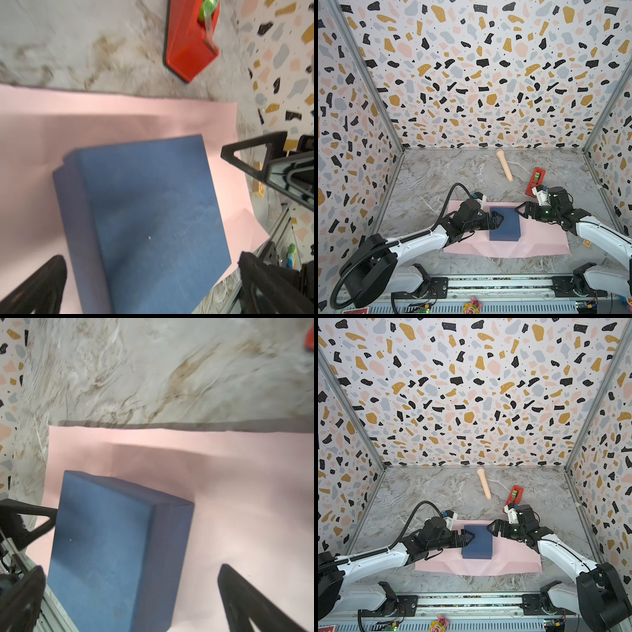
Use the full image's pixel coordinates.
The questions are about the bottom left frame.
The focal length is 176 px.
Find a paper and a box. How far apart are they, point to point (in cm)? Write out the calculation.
Paper: pixel (278, 508), depth: about 13.2 cm
Box: pixel (115, 549), depth: about 13.8 cm
Offset in the image plane: about 12.7 cm
Depth offset = 13.8 - 13.2 = 0.6 cm
Straight-line distance = sqrt(offset in the image plane^2 + depth offset^2) = sqrt(12.7^2 + 0.6^2) = 12.7 cm
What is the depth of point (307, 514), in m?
0.12
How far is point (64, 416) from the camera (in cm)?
37.3
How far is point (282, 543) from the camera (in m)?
0.13
